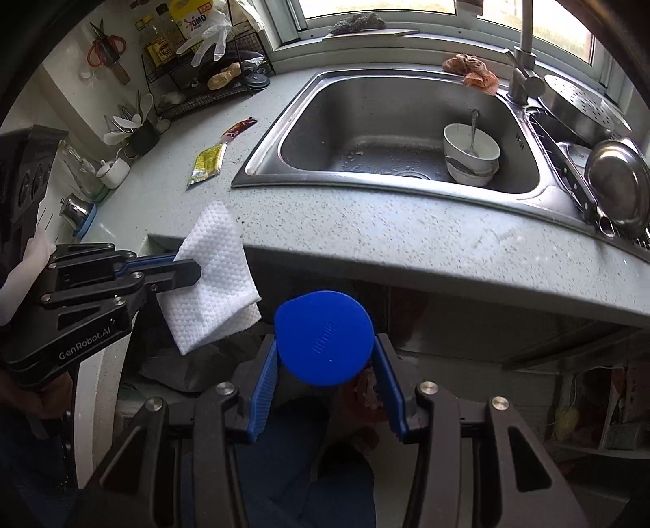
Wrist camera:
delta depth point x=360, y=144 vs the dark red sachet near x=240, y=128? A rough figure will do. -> 0.18m
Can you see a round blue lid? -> yes
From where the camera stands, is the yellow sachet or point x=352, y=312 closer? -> point x=352, y=312
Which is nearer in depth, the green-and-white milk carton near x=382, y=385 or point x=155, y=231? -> not visible
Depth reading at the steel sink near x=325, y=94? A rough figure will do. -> 0.43m
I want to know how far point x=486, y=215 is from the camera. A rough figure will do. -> 0.21m
